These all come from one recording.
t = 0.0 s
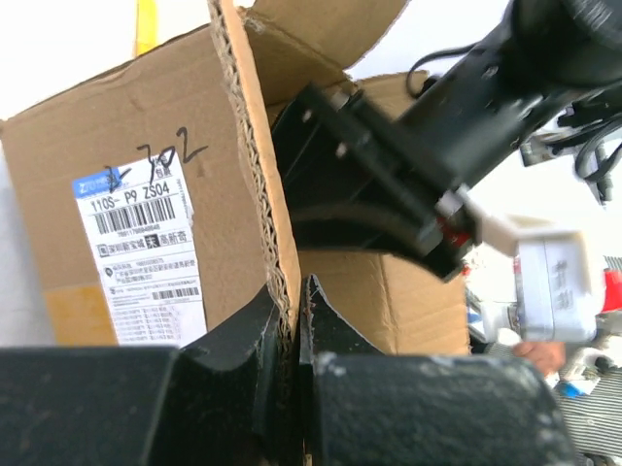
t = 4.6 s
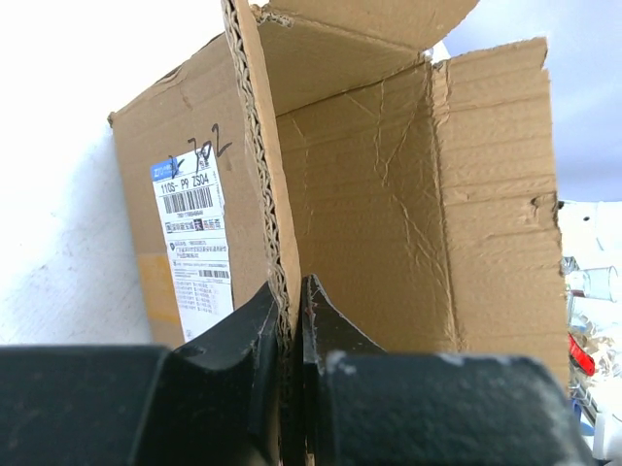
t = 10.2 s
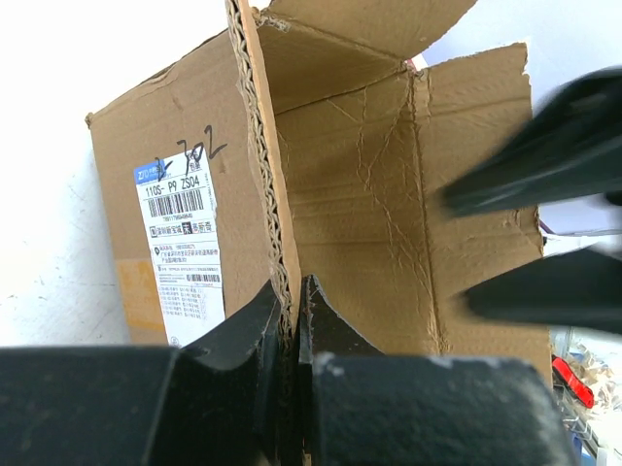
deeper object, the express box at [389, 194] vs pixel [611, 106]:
The express box at [389, 194]
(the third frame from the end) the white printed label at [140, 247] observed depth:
18 centimetres
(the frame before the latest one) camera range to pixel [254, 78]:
11 centimetres
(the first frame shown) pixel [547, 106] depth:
18 centimetres
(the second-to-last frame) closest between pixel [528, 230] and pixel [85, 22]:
Pixel [528, 230]
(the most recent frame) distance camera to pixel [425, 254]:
27 centimetres
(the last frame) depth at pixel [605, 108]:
14 centimetres
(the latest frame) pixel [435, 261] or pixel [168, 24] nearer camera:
Pixel [435, 261]
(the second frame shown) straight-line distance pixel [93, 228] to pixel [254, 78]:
24 centimetres
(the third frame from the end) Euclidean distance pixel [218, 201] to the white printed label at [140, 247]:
5 centimetres
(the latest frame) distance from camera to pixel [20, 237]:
27 centimetres
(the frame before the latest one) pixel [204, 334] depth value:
9 centimetres
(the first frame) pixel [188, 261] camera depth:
17 centimetres
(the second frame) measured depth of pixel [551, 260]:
21 centimetres
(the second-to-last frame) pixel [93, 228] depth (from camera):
29 centimetres
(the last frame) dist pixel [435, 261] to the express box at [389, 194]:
6 centimetres
